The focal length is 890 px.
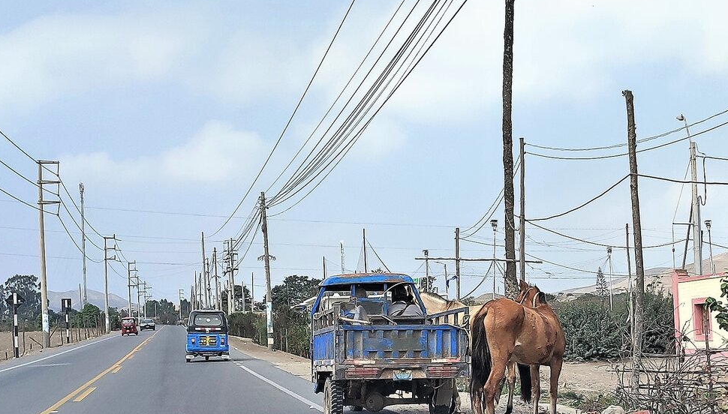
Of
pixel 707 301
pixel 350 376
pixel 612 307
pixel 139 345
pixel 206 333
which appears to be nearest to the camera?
pixel 350 376

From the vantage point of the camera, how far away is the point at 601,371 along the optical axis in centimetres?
3364

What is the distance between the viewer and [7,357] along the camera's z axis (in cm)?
5035

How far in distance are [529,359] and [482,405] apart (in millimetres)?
1106

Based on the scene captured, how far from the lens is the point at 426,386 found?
14.7 metres

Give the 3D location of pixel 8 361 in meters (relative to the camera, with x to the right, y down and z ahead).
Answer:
(-18.09, 7.89, 45.17)

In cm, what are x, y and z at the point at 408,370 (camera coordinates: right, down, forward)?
(70, 257, 1396)

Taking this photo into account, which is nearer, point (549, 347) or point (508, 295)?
point (549, 347)

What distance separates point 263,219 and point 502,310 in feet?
152

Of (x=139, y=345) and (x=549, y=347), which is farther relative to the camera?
(x=139, y=345)

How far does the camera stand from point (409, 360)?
14.0 metres

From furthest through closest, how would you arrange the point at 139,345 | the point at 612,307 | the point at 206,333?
1. the point at 139,345
2. the point at 612,307
3. the point at 206,333

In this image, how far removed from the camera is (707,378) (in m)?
14.9

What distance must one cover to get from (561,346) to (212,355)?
94.1 ft

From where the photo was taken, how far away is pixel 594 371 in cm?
3367

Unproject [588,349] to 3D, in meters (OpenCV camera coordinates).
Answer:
(10.52, 6.71, 41.81)

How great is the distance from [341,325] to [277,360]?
95.6 feet

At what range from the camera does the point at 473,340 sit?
13.6 m

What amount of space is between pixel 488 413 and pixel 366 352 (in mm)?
2249

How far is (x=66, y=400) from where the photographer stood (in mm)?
20664

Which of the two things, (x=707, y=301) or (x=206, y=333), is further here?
(x=206, y=333)

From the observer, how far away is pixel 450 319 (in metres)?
30.2

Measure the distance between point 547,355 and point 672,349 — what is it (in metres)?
4.76
